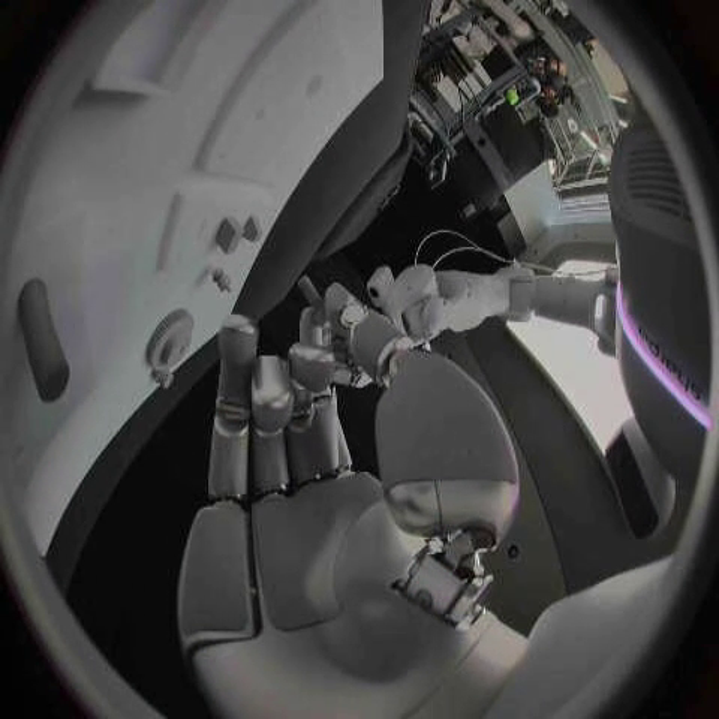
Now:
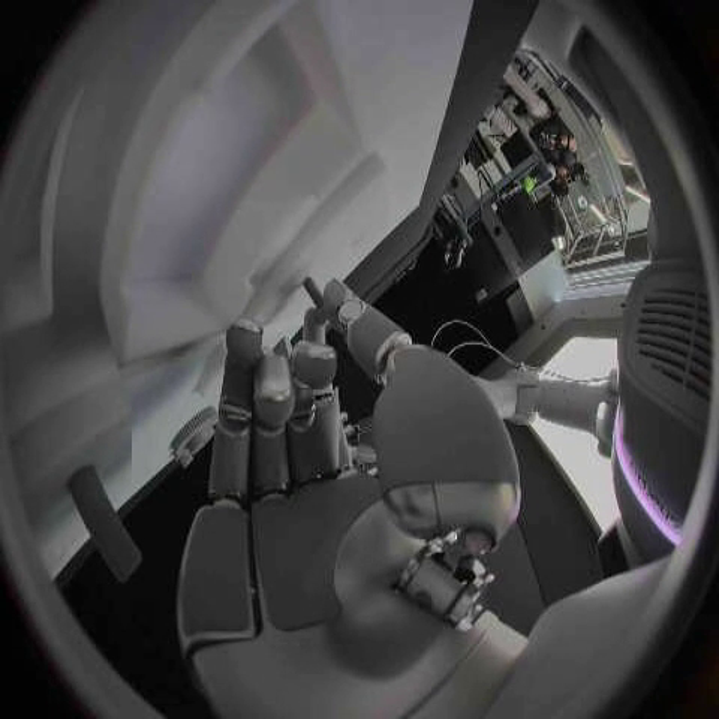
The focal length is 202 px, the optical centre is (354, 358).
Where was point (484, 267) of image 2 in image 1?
[470, 180]
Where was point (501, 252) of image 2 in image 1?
[486, 163]
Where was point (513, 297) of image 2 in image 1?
[503, 221]
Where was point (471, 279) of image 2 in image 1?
[457, 197]
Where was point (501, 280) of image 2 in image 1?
[488, 195]
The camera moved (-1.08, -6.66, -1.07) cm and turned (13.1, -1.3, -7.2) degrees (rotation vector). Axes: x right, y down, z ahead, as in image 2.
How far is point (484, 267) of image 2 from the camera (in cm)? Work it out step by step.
In image 1: (470, 180)
Lens distortion: too large to triangulate
Depth ≈ 95.1 cm
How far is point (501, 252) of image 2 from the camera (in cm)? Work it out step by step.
In image 1: (486, 163)
Lens distortion: too large to triangulate
Depth ≈ 82.4 cm
